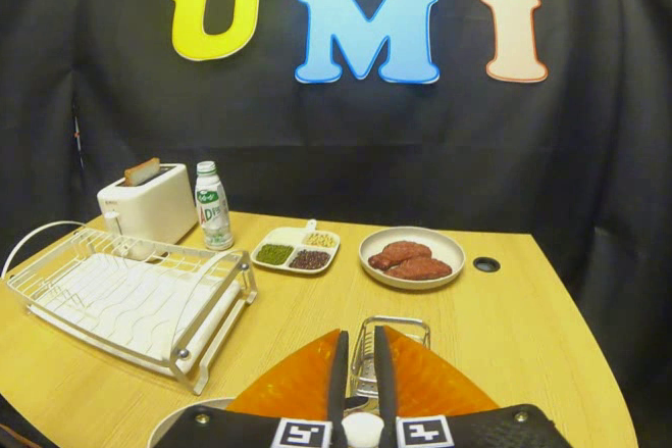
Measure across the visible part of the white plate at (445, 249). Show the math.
Physical size ≈ 20.4 cm
Edge pixels: (359, 250), (462, 265)
Size in pixels = √((462 − 359)² + (265 − 250)²) = 104 px
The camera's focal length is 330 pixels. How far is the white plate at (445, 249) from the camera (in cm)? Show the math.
Depth = focal length × physical size / size in pixels = 330 × 20.4 / 104 = 64.7 cm
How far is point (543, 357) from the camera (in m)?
0.369
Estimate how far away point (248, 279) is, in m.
0.542
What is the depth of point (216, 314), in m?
0.408
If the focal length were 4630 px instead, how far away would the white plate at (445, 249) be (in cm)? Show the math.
Depth = focal length × physical size / size in pixels = 4630 × 20.4 / 104 = 908.2 cm
